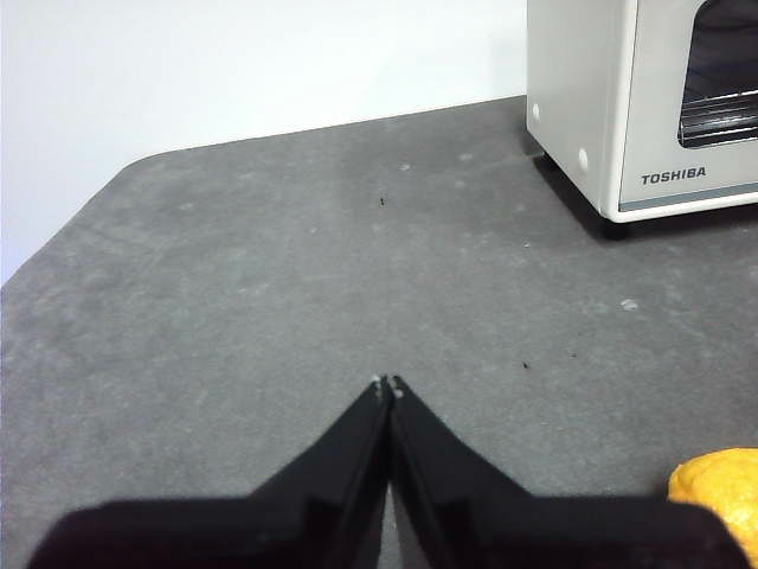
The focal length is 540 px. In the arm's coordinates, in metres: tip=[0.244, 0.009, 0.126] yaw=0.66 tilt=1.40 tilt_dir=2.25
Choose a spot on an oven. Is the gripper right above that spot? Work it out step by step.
Oven: pixel (646, 107)
Spot straight below the gripper: below the picture
Error right in the picture: about 0.156 m
Error up in the picture: about 0.242 m
Picture right, in the arm's axes = (cos(yaw), sin(yaw)) = (cos(0.66), sin(0.66)) = (0.790, 0.613)
Picture up, in the arm's axes = (-sin(yaw), cos(yaw)) = (-0.613, 0.790)
Move = error right * picture right + error up * picture up = 0.156 * (0.790, 0.613) + 0.242 * (-0.613, 0.790) = (-0.025, 0.287) m
Goal = tip + move = (0.244, 0.009) + (-0.025, 0.287) = (0.219, 0.296) m
Length of the move = sqrt((-0.025)^2 + 0.287^2) = 0.288 m
Lined up (within 0.02 m)? 0.288 >= 0.02, so no
